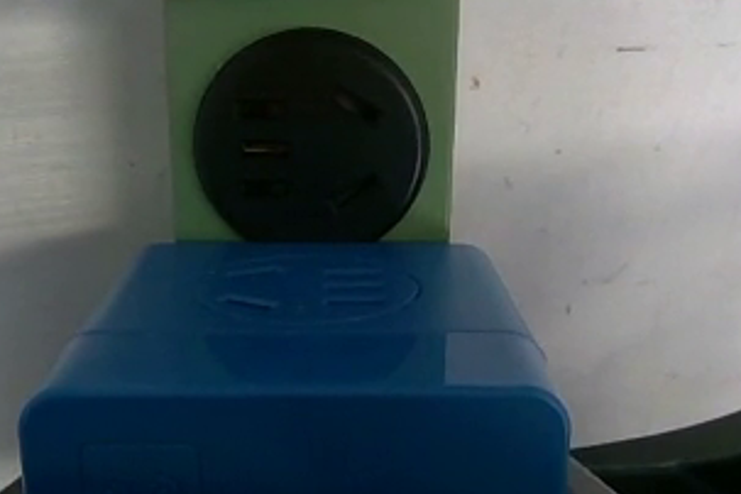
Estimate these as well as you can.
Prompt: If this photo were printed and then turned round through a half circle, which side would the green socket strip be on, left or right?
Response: right

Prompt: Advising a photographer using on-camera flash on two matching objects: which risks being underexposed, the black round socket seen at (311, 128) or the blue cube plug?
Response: the black round socket

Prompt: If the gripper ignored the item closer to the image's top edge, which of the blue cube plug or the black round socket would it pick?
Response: the blue cube plug

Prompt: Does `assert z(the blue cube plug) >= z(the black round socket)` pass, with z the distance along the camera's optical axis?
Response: no

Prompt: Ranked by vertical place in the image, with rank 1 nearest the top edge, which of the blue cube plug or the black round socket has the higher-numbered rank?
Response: the blue cube plug

